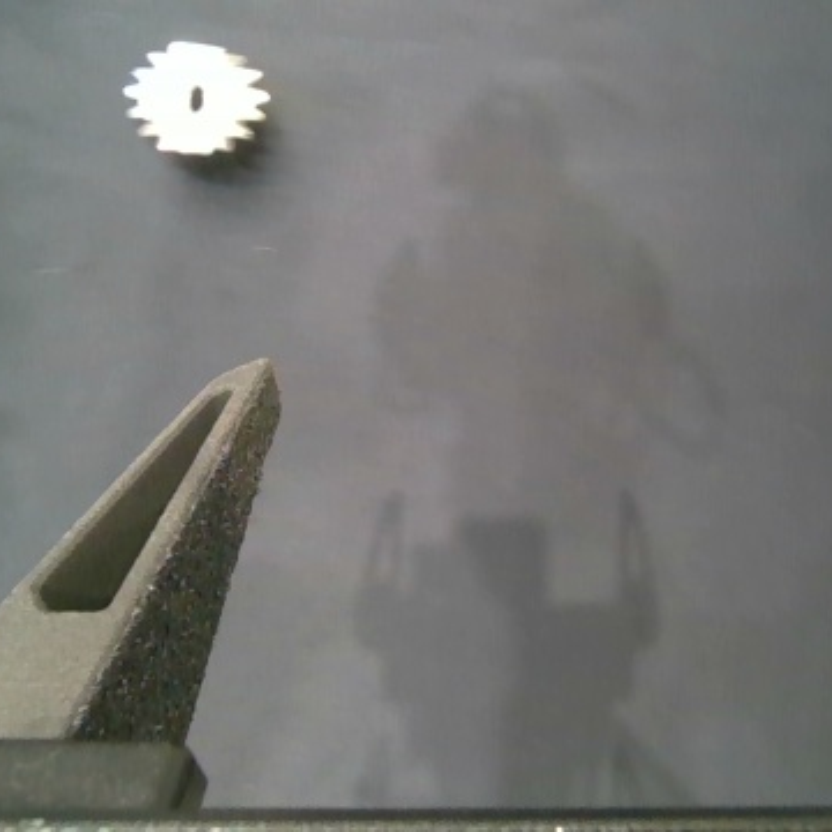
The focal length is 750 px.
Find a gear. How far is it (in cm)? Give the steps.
Position in the image: (197, 100)
Edge pixels: (183, 156), (208, 47)
Apparent size = √((208 - 183)² + (156 - 47)²) = 112 px
Real size ≈ 4.9 cm
Distance from the camera = focal length · real size / apparent size = 750 · 4.9 / 112 = 32.8 cm
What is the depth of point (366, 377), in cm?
33.8
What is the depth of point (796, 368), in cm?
34.7
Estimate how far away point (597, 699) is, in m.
0.326
